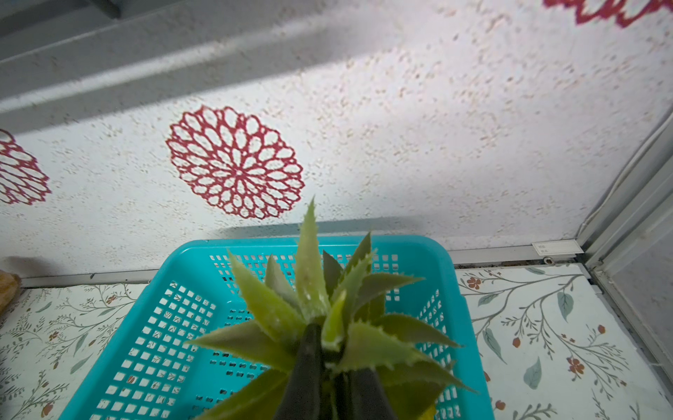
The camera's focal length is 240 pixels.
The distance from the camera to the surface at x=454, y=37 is 19.4 cm.
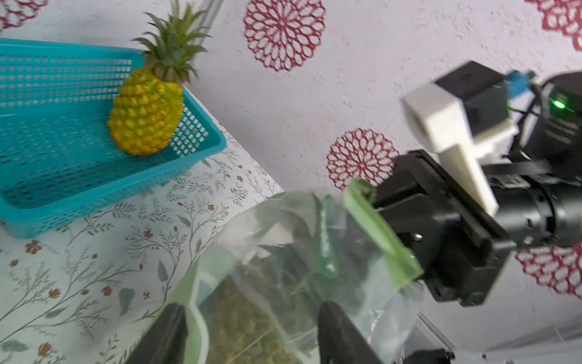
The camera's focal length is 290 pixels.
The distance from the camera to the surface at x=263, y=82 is 73.7 cm.
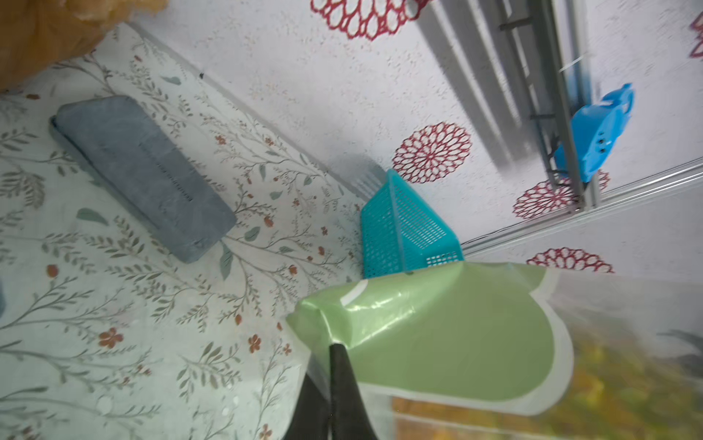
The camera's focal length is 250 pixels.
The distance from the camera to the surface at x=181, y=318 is 23.4 cm.
